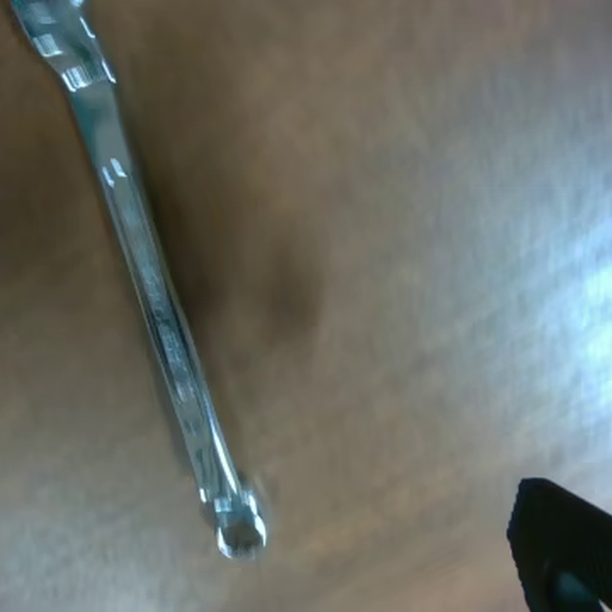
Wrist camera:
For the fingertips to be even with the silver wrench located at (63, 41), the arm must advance 3 in.
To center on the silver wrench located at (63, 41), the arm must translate left.
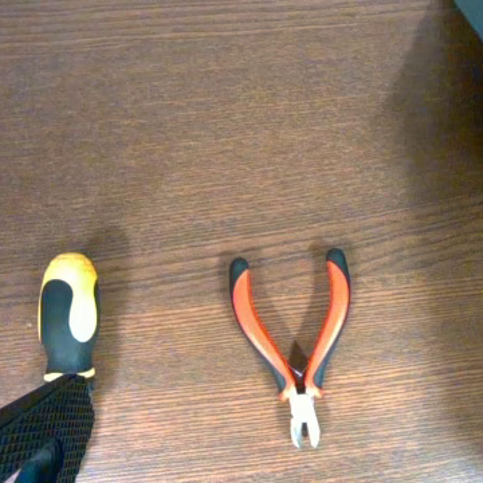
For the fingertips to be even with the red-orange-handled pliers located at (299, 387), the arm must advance 4 in.
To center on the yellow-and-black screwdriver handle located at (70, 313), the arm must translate left.
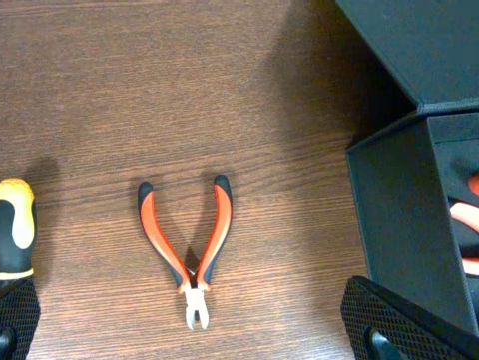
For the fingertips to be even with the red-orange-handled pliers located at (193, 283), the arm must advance 4 in.
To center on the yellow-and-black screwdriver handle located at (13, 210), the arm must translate left.
